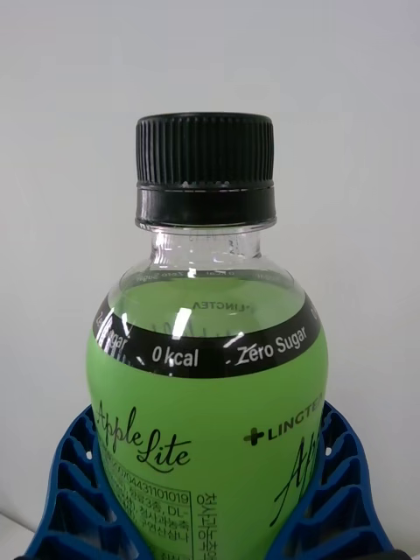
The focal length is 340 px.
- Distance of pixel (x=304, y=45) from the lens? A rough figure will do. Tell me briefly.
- Depth: 281 mm.
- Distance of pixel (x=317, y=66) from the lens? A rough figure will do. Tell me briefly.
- Depth: 282 mm.
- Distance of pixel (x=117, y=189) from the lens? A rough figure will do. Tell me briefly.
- Depth: 349 mm.
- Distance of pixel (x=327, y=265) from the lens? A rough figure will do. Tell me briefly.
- Depth: 321 mm.
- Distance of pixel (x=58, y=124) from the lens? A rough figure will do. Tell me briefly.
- Depth: 361 mm.
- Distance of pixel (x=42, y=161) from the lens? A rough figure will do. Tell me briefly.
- Depth: 375 mm.
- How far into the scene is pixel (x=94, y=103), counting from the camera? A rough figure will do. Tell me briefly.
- 344 mm from the camera.
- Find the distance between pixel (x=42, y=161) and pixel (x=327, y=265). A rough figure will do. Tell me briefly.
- approx 322 mm
